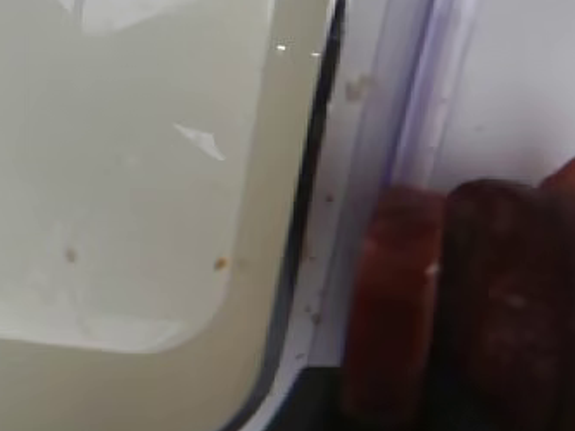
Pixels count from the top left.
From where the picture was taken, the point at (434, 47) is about 6.0 in away.
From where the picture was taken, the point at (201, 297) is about 6.8 in away.
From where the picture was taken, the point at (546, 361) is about 4.5 in away.
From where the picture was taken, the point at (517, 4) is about 5.9 in away.
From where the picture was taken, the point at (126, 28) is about 5.9 in away.
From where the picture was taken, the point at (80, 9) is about 5.9 in away.
